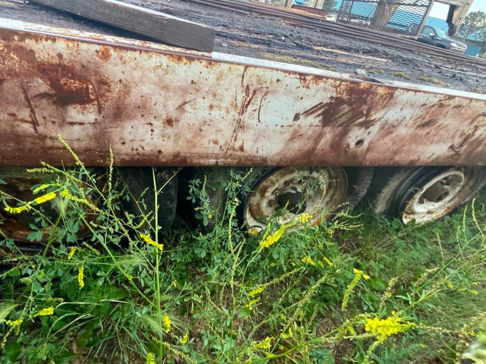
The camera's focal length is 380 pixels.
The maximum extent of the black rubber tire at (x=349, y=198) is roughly 0.72 m.
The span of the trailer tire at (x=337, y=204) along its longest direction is 0.72 m.
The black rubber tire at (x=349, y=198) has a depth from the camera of 2.23 m.
